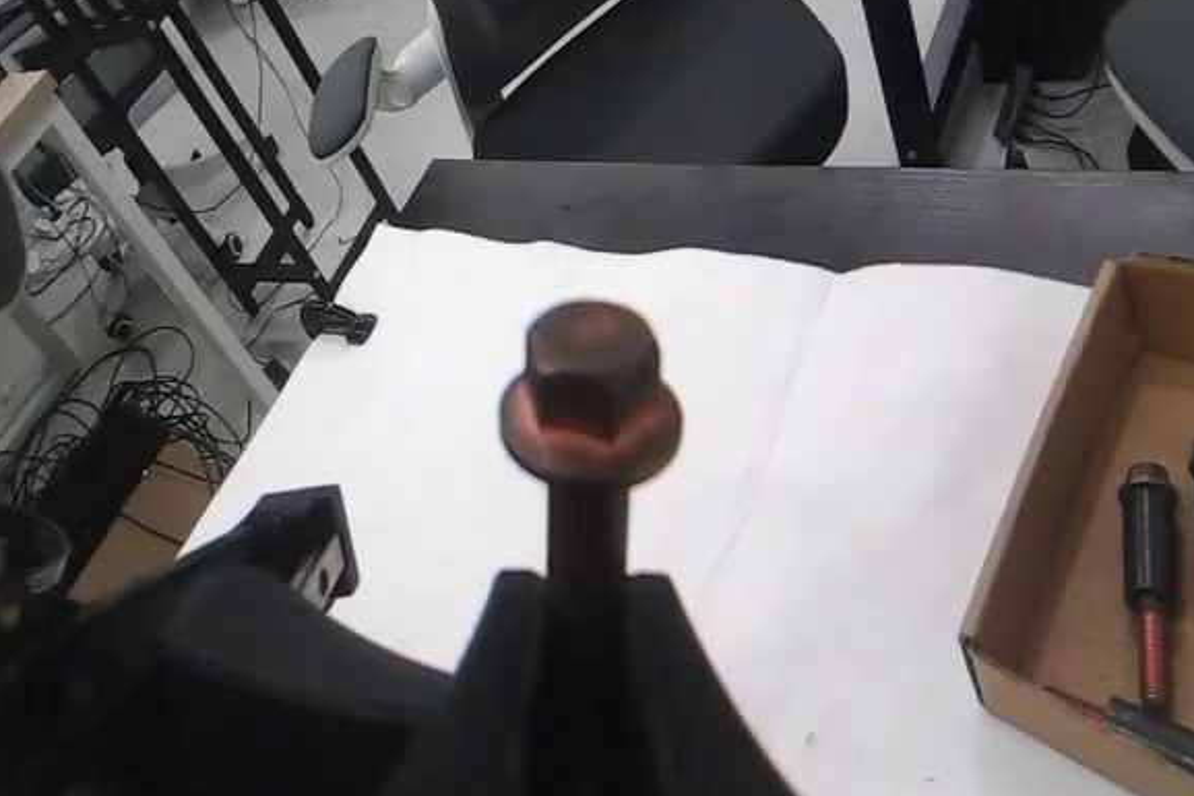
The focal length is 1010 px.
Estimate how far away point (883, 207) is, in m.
0.53
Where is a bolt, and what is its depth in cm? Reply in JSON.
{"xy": [1149, 497], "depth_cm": 36.1}
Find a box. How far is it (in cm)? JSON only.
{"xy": [1153, 375], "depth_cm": 40.6}
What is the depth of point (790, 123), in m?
0.97
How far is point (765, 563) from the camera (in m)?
0.43
